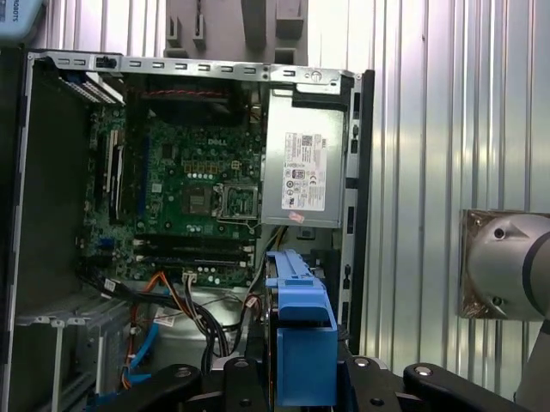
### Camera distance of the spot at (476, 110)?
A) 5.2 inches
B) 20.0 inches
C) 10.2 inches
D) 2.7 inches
B

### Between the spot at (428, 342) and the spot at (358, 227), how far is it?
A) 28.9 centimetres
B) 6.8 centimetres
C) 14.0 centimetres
A

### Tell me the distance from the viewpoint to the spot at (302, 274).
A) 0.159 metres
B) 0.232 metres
A

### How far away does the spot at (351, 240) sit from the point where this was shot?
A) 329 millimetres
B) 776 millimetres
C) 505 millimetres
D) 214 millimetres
A

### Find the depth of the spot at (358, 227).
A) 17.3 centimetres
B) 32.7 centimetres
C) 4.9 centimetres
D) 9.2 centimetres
B

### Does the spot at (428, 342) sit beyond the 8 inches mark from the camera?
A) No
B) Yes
B

